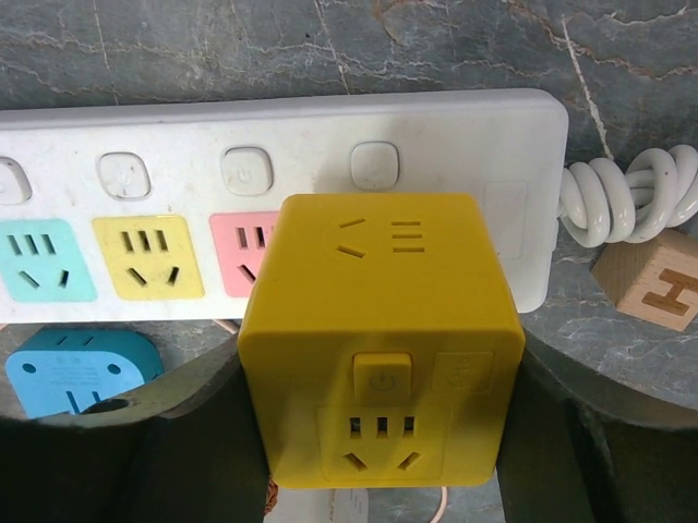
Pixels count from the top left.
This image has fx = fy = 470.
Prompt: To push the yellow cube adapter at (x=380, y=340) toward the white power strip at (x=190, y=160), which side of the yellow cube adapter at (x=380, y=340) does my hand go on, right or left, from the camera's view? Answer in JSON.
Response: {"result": "right"}

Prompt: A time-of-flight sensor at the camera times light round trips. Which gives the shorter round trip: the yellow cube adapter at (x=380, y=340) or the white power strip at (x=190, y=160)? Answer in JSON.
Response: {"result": "the yellow cube adapter"}

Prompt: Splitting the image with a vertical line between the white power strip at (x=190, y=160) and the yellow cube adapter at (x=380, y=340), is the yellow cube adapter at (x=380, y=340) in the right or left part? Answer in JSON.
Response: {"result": "right"}

